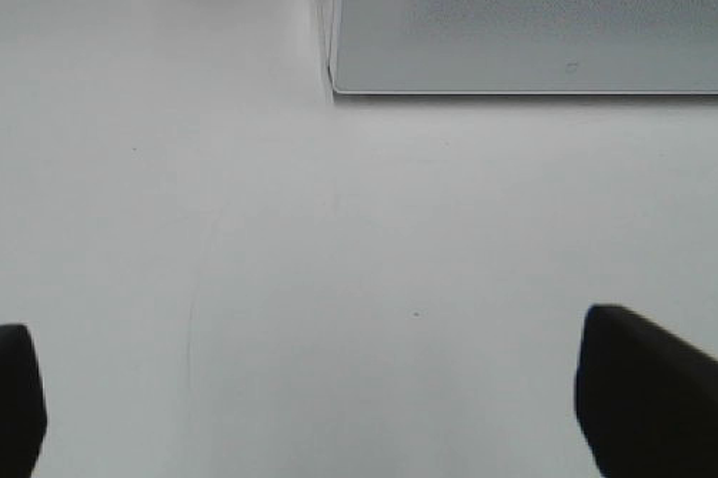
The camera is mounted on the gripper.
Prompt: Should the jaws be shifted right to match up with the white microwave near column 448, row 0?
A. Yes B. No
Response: A

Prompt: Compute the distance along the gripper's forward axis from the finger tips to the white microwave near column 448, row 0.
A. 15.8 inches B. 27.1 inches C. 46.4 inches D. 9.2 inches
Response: A

